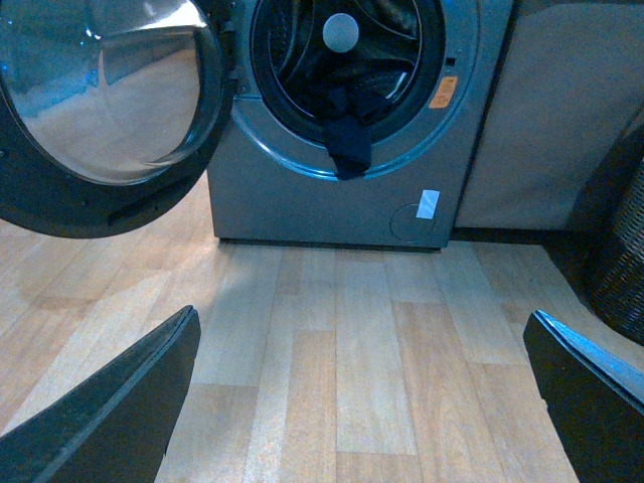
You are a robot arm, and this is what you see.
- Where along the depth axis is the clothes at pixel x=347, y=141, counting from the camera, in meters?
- roughly 0.930 m
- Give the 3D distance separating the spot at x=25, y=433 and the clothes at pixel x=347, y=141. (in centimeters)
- roughly 91.7 cm
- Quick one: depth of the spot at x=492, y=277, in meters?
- roughly 1.034 m
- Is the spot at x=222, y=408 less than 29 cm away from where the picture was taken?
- nope
